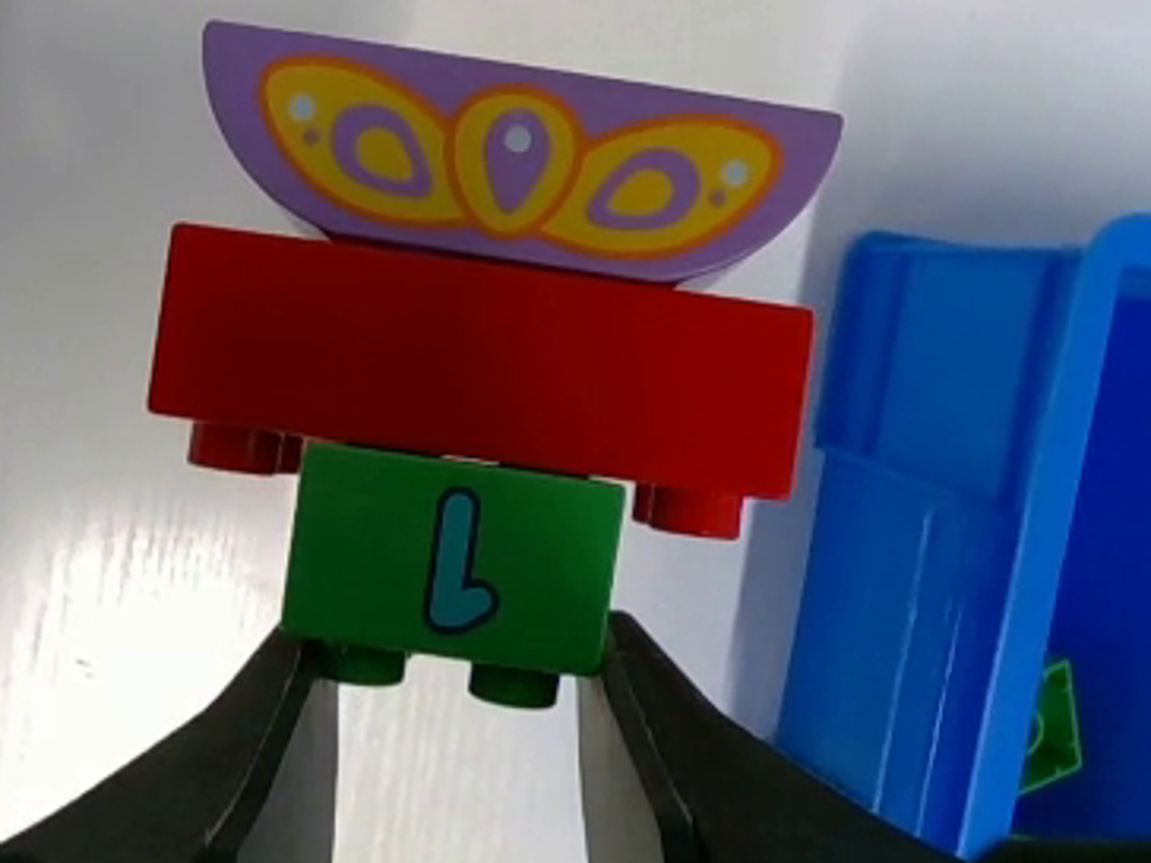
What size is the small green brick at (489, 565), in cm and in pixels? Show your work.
Physical span: about 3.1 cm
Edges: (291, 538), (611, 582)
Span in pixels = sqrt((611 - 291)^2 + (582 - 538)^2) = 323 px
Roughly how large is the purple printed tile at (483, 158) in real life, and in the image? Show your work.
Physical span: about 5.7 cm
Edges: (216, 118), (801, 206)
Span in pixels = sqrt((801 - 216)^2 + (206 - 118)^2) = 592 px
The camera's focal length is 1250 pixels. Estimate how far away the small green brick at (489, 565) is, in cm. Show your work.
Distance from the camera = focal length * physical span / span in pixels = 1250 * 3.1 / 323 = 12.0 cm
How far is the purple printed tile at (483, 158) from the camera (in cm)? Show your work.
Distance from the camera = focal length * physical span / span in pixels = 1250 * 5.7 / 592 = 12.0 cm
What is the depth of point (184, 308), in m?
0.12
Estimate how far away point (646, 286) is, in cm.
12.1
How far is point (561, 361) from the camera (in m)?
0.12
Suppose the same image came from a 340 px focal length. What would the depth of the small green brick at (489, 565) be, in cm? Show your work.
Distance from the camera = focal length * physical span / span in pixels = 340 * 3.1 / 323 = 3.3 cm
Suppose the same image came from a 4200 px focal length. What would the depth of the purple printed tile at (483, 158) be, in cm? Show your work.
Distance from the camera = focal length * physical span / span in pixels = 4200 * 5.7 / 592 = 40.4 cm
